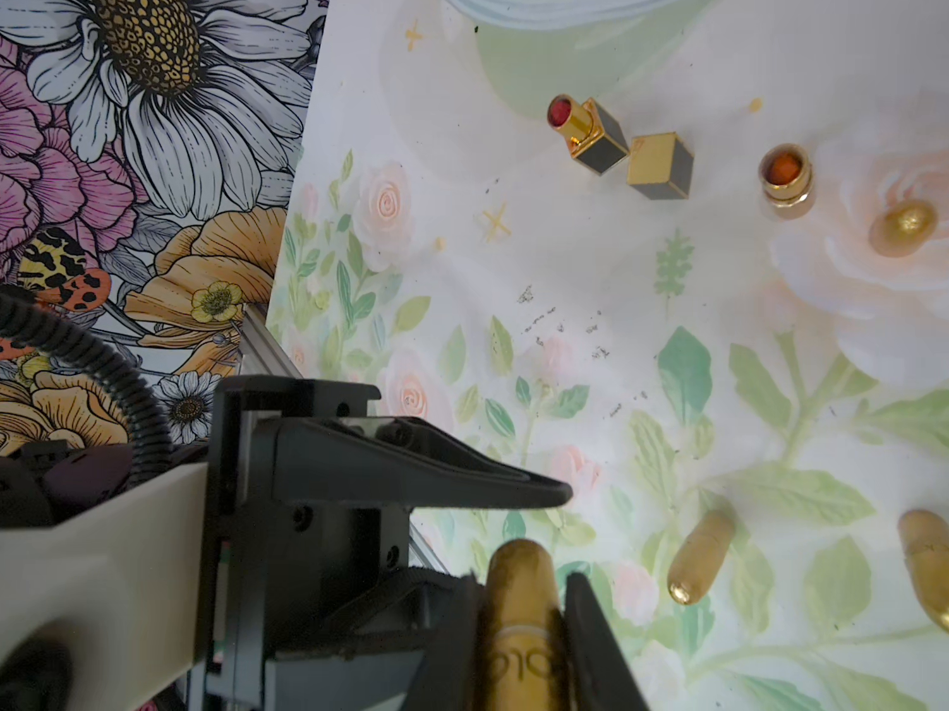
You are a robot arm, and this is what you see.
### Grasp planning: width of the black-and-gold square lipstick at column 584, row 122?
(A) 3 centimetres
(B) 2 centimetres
A

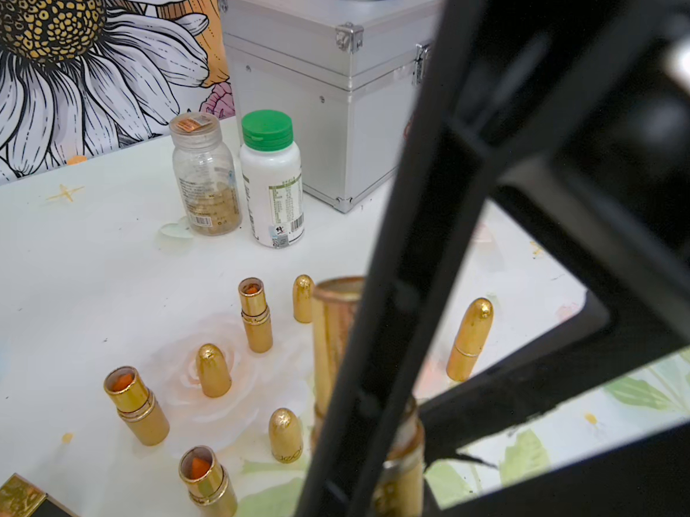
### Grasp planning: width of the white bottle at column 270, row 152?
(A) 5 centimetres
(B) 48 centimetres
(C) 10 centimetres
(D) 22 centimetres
A

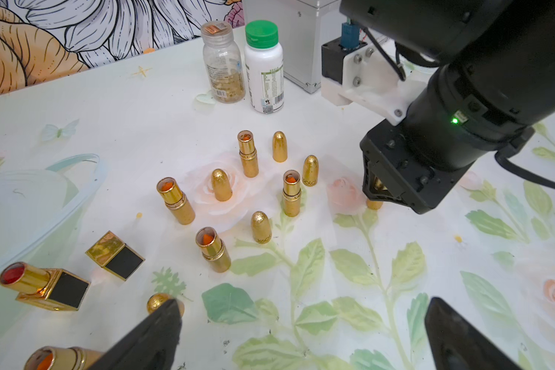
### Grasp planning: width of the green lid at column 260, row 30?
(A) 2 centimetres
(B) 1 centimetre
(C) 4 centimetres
C

